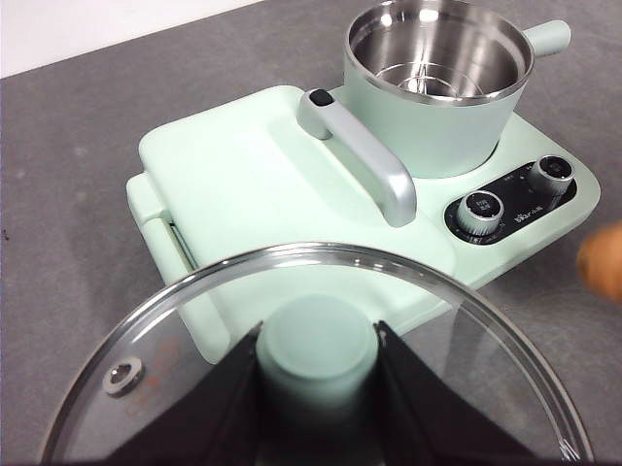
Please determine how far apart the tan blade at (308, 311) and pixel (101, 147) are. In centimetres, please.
The camera can't see the tan blade from here.
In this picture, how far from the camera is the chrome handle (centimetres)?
32.3 cm
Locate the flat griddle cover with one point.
(242, 184)
